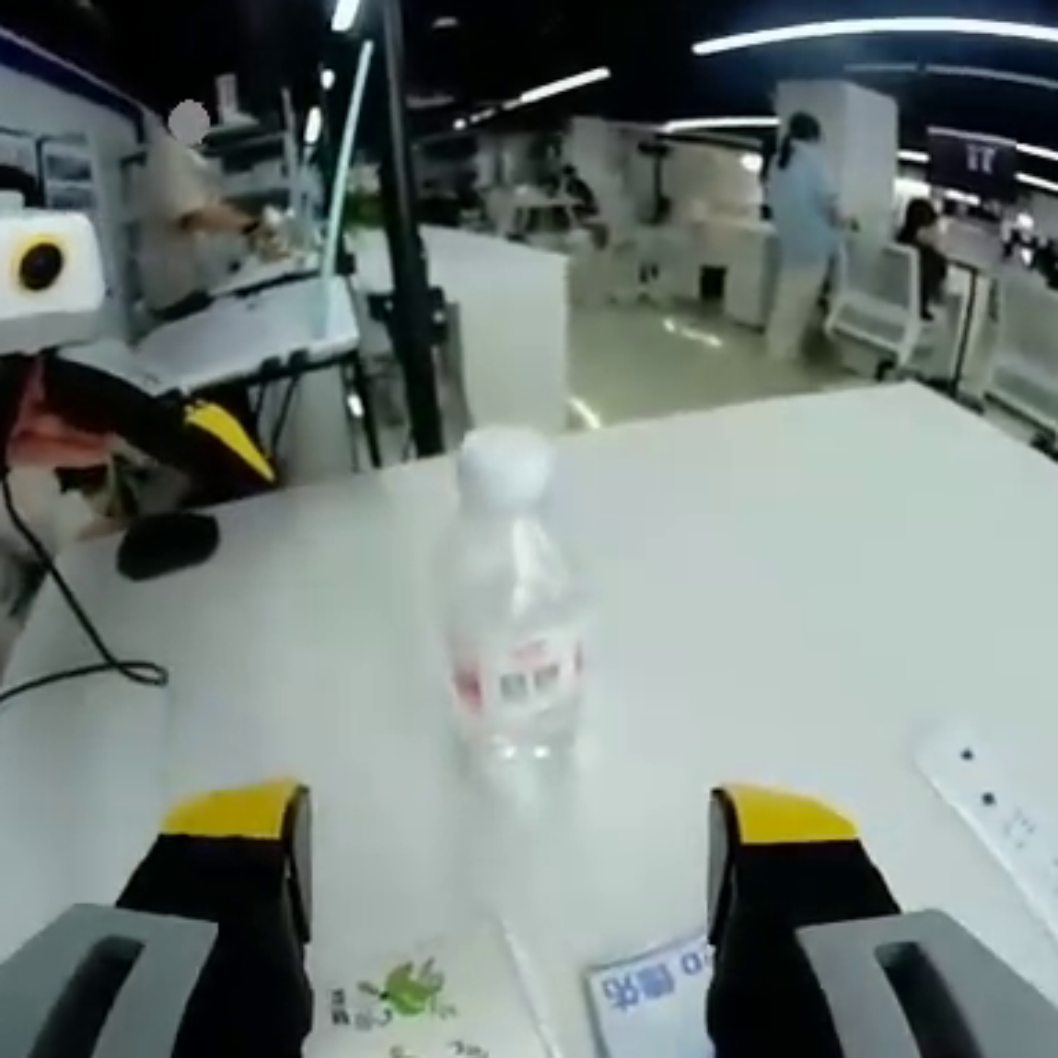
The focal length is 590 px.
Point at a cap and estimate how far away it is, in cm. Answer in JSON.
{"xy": [504, 462], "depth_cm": 18.5}
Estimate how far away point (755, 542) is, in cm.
42.8
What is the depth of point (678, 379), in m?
2.863
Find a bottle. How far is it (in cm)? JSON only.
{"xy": [515, 614], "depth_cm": 20.6}
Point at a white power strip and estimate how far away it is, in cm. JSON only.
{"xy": [957, 766], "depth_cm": 23.4}
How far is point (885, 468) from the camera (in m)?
0.519
